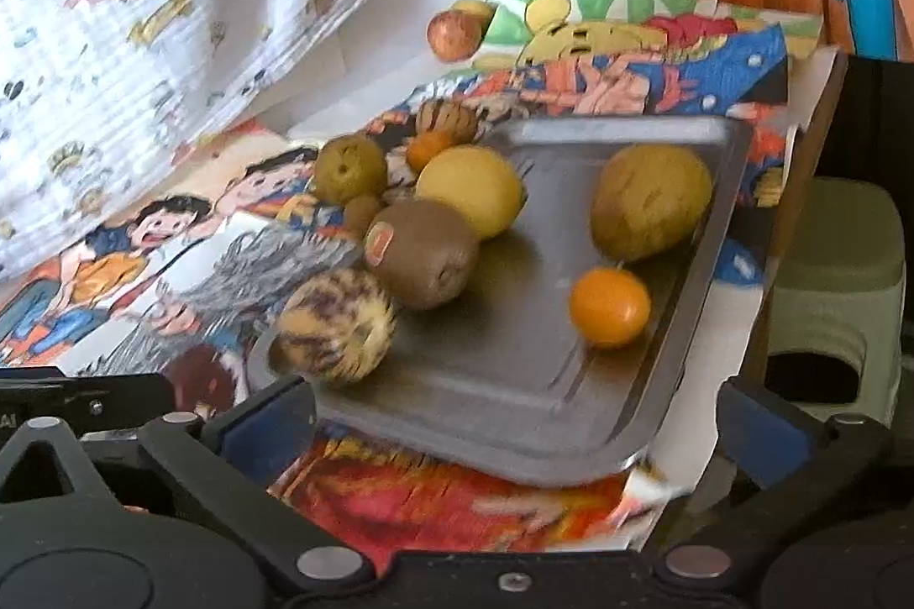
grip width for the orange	3.4 centimetres
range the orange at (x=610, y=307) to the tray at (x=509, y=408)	5.8 centimetres
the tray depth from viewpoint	24.8 centimetres
